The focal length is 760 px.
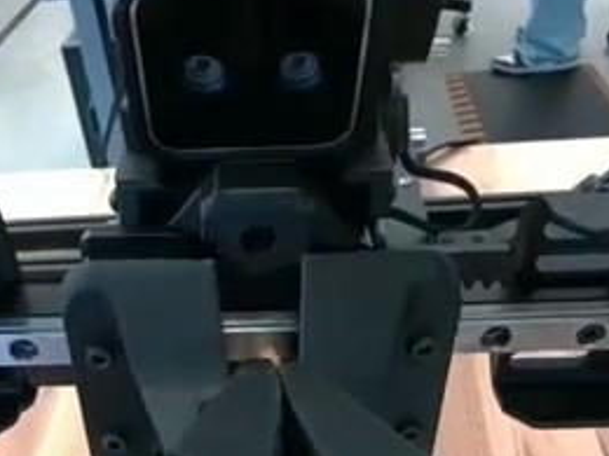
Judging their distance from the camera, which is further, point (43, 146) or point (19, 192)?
point (43, 146)

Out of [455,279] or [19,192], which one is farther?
[19,192]

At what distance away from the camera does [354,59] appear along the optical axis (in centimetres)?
14.8

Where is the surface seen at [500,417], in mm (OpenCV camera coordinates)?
(107, 106, 432)

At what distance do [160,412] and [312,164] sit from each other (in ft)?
0.20

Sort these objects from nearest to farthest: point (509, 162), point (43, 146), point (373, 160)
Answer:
point (373, 160)
point (509, 162)
point (43, 146)

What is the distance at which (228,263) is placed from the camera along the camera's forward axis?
154 millimetres

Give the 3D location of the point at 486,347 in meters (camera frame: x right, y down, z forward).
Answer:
(0.038, 0.026, 0.165)

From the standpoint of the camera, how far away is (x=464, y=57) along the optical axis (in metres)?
3.02

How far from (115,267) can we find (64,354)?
33 millimetres

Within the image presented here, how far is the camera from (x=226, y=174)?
0.509ft

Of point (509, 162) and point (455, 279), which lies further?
point (509, 162)

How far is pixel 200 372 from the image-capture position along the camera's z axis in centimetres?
13.6

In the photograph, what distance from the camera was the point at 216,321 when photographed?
13.6 centimetres

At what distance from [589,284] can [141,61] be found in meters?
0.10

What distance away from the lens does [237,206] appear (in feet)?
0.49

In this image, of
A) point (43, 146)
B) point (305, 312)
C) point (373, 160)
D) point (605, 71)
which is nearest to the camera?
point (305, 312)

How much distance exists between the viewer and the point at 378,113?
159 millimetres

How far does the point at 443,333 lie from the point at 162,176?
0.06 m

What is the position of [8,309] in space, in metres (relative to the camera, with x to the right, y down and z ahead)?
(-0.063, 0.017, 0.155)

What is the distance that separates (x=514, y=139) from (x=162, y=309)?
2429mm

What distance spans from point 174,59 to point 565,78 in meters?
2.84

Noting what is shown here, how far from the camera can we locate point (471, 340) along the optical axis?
16.3 cm
